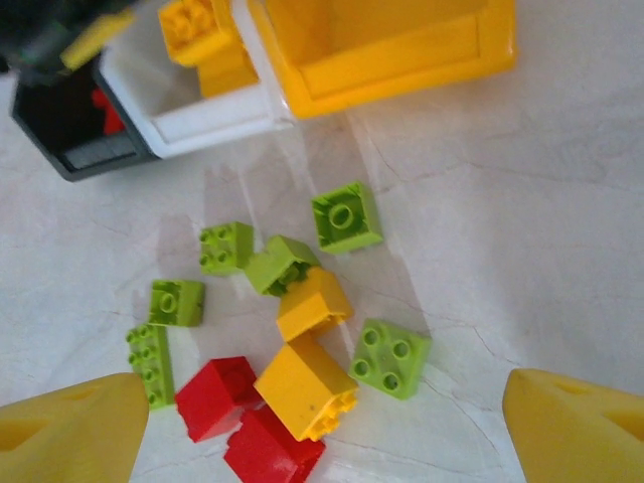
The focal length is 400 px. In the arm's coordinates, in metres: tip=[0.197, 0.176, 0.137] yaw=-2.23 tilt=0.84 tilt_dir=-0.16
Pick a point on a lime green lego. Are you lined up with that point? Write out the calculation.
Lime green lego: at (389, 356)
Where the gripper would land if lowered vertically: (440, 365)
Offset right in the image ≈ -0.020 m
Offset up in the image ≈ 0.005 m
Image right, in the arm's axes = (cos(yaw), sin(yaw)) = (cos(-2.23), sin(-2.23)) = (-0.612, -0.790)
Image up, in the arm's axes = (-sin(yaw), cos(yaw)) = (0.790, -0.612)
Move = offset right · image right + offset up · image up = -0.020 · (-0.612, -0.790) + 0.005 · (0.790, -0.612) = (0.016, 0.013) m
Target = tip + move = (0.197, 0.176) + (0.016, 0.013) = (0.213, 0.189) m
Distance to move = √(0.016² + 0.013²) = 0.021 m
Lined up (within 0.02 m)? 0.021 ≥ 0.02, so no
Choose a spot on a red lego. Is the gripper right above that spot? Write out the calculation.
Red lego: at (211, 403)
Where the gripper would land if lowered vertically: (440, 365)
Offset right in the image ≈ -0.123 m
Offset up in the image ≈ -0.021 m
Image right, in the arm's axes = (cos(yaw), sin(yaw)) = (cos(-2.23), sin(-2.23)) = (-0.612, -0.790)
Image up, in the arm's axes = (-sin(yaw), cos(yaw)) = (0.790, -0.612)
Move = offset right · image right + offset up · image up = -0.123 · (-0.612, -0.790) + (-0.021) · (0.790, -0.612) = (0.059, 0.110) m
Target = tip + move = (0.197, 0.176) + (0.059, 0.110) = (0.256, 0.286) m
Distance to move = √(0.059² + 0.110²) = 0.125 m
Lined up (within 0.02 m)? 0.125 ≥ 0.02, so no
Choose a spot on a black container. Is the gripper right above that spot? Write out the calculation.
Black container: at (56, 115)
Where the gripper would land if lowered vertically: (440, 365)
Offset right in the image ≈ -0.295 m
Offset up in the image ≈ 0.206 m
Image right, in the arm's axes = (cos(yaw), sin(yaw)) = (cos(-2.23), sin(-2.23)) = (-0.612, -0.790)
Image up, in the arm's axes = (-sin(yaw), cos(yaw)) = (0.790, -0.612)
Move = offset right · image right + offset up · image up = -0.295 · (-0.612, -0.790) + 0.206 · (0.790, -0.612) = (0.343, 0.107) m
Target = tip + move = (0.197, 0.176) + (0.343, 0.107) = (0.540, 0.283) m
Distance to move = √(0.343² + 0.107²) = 0.359 m
Lined up (within 0.02 m)? 0.359 ≥ 0.02, so no
